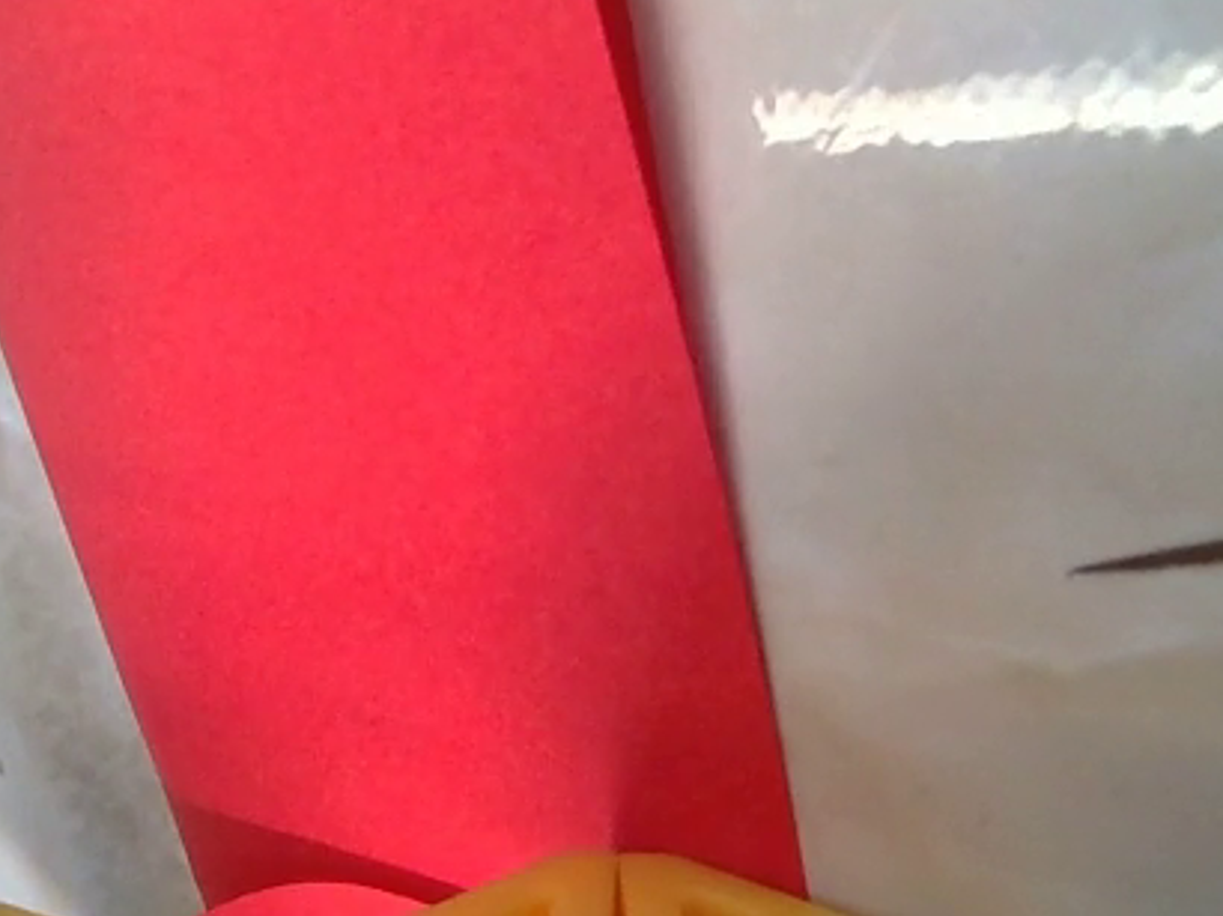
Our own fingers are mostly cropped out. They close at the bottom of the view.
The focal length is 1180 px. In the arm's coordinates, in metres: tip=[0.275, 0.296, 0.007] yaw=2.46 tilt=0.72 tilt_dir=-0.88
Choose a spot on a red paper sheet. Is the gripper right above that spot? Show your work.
Red paper sheet: pixel (323, 335)
Spot straight below the gripper: (629, 906)
Offset right in the image ≈ -0.029 m
Offset up in the image ≈ 0.044 m
Image right, in the arm's axes = (cos(yaw), sin(yaw)) = (cos(2.46), sin(2.46)) = (-0.777, 0.630)
Image up, in the arm's axes = (-sin(yaw), cos(yaw)) = (-0.630, -0.777)
Move = offset right × image right + offset up × image up = -0.029 × (-0.777, 0.630) + 0.044 × (-0.630, -0.777) = (-0.005, -0.052) m
Target = tip + move = (0.275, 0.296) + (-0.005, -0.052) = (0.270, 0.244) m
Distance to move = √((-0.005)² + (-0.052)²) = 0.052 m
Lined up (within 0.02 m)? 0.052 ≥ 0.02, so no
